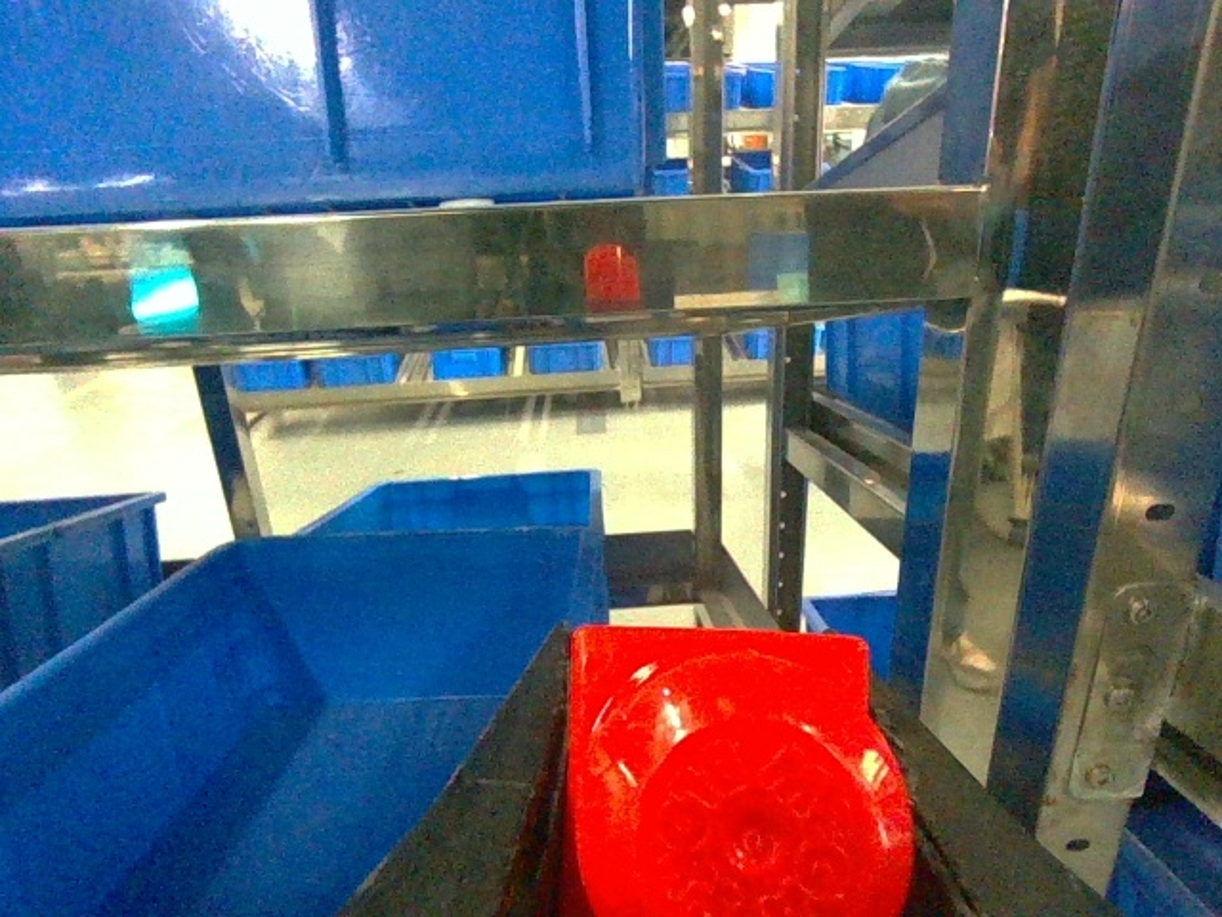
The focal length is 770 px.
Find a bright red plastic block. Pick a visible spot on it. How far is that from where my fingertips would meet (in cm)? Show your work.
Where the fingertips would meet: pixel (694, 650), depth ≈ 10.1 cm
Bright red plastic block: pixel (736, 782), depth ≈ 6.6 cm
Forward = object depth − fingertip depth = 6.6 − 10.1 = -3.5 cm
Right of the fingertips ≈ 0.0 cm
Down from the fingertips ≈ 0.3 cm
Total distance = √(forward² + right² + down²) = √((-3.5)² + 0.0² + 0.3²) = 3.5 cm
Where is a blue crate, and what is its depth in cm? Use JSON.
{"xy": [239, 744], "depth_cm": 64.5}
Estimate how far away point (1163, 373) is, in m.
0.317
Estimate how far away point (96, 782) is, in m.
0.479
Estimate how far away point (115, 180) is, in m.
0.304
